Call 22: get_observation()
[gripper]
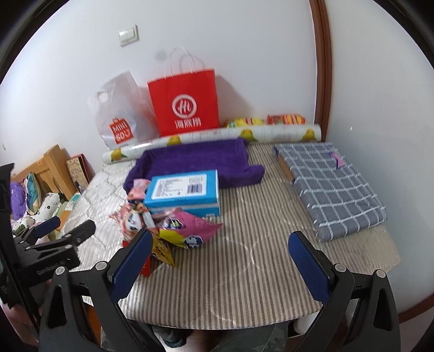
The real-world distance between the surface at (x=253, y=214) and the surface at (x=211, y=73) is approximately 449 mm.
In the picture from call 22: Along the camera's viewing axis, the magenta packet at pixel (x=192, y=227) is 259 mm out.
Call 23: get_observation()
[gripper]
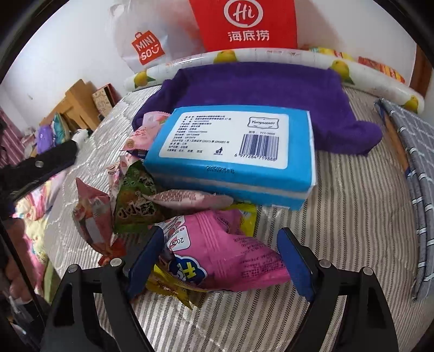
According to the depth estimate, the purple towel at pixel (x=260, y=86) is 270 mm from the camera.
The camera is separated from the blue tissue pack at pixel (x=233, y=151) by 131 mm.
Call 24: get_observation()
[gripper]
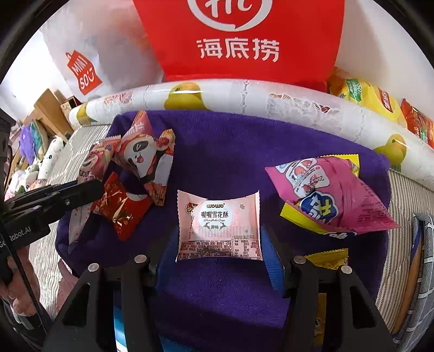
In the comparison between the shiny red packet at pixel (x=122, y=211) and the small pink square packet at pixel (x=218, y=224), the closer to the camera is the small pink square packet.
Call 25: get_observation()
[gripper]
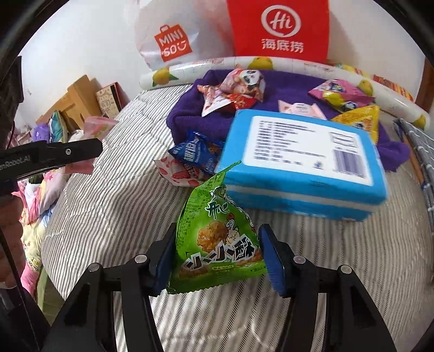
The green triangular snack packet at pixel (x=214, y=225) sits 83 mm from the camera.
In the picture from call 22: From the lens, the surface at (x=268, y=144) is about 575 mm away.
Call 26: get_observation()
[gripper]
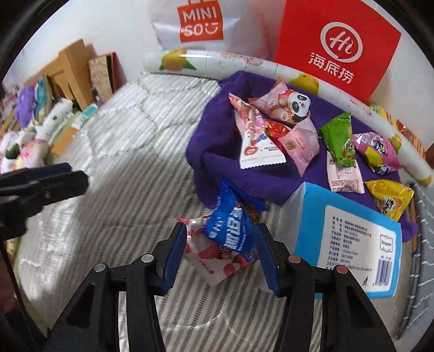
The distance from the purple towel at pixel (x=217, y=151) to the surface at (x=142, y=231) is 108 mm.
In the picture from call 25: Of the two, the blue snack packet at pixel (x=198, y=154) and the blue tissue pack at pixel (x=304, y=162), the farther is the blue snack packet.
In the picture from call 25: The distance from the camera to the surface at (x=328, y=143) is 122 mm.
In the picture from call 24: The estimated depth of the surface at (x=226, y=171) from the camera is 169 mm.
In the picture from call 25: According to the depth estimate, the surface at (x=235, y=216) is 90 mm from the camera.
